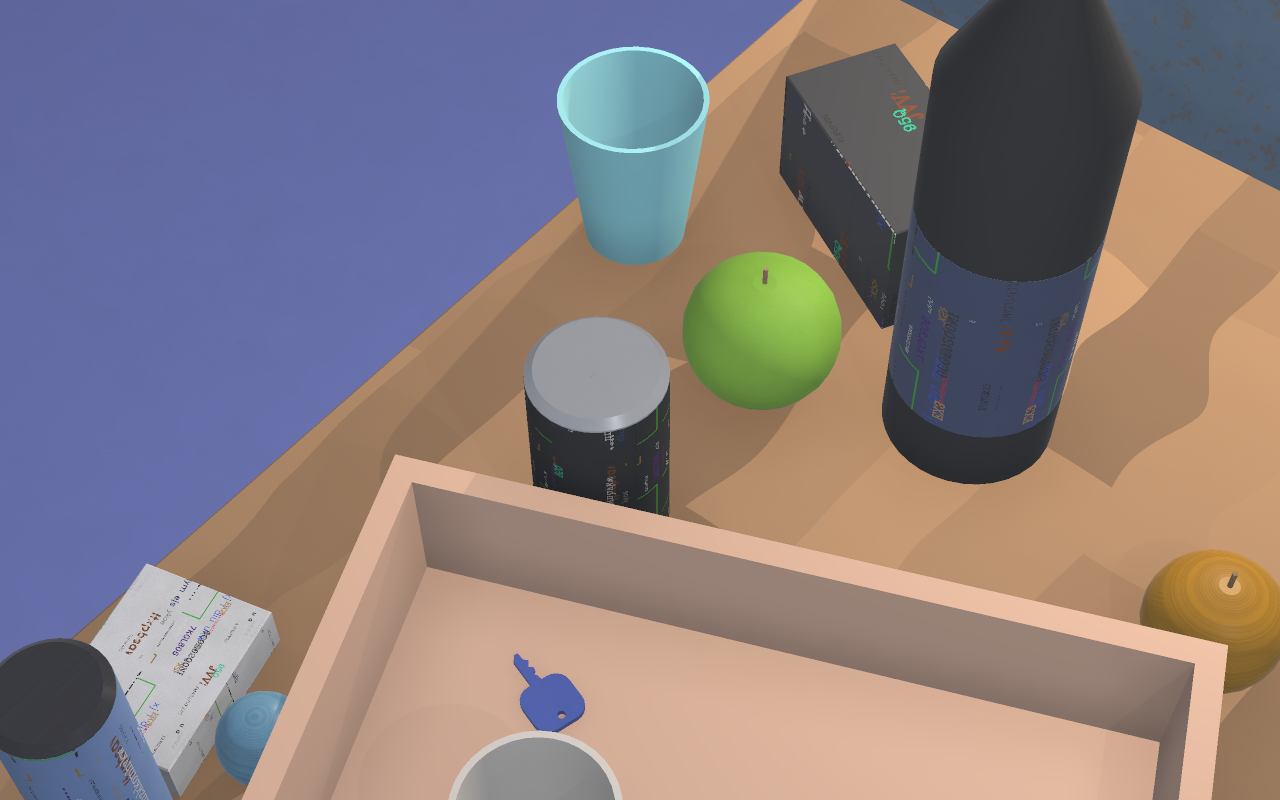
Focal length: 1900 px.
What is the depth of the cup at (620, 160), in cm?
103.1
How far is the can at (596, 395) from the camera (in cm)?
86.6
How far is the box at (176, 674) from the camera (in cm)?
91.8
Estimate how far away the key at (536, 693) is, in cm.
89.6
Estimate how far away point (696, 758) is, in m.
0.863
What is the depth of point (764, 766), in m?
0.860
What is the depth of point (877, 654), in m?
0.874
